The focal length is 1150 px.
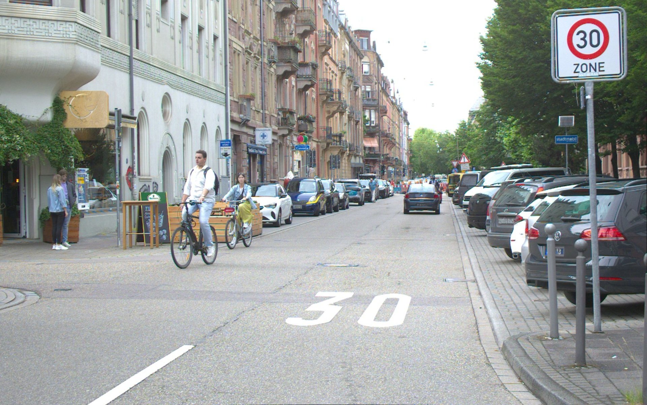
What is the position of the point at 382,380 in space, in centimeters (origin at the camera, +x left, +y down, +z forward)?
(-47, 139, 890)

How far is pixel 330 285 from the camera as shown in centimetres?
1730

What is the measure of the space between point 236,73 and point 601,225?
126 ft

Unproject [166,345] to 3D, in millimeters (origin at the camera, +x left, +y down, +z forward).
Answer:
(1430, 1351, 10685)

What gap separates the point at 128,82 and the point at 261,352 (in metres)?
23.8

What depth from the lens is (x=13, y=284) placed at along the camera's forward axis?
17.5 meters

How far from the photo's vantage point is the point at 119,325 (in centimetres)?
1230

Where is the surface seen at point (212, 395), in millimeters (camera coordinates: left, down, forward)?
(776, 1397, 8241)

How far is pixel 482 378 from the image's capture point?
29.5 ft

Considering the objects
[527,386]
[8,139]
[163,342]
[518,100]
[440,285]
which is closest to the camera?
[527,386]

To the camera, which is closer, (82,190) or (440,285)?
(440,285)

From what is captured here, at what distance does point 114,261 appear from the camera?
72.4ft

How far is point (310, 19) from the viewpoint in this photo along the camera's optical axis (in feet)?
241

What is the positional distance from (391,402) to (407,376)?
102 cm

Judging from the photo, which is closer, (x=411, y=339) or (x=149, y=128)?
(x=411, y=339)

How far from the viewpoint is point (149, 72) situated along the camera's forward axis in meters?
35.4

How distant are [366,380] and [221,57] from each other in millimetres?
38644

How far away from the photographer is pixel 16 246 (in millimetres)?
26413

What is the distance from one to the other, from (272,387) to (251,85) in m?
44.9

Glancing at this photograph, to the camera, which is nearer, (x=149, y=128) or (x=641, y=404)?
(x=641, y=404)

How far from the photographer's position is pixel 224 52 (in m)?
48.2

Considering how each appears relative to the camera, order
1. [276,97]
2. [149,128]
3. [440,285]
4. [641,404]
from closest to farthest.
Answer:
[641,404], [440,285], [149,128], [276,97]

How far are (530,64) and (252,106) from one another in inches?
574
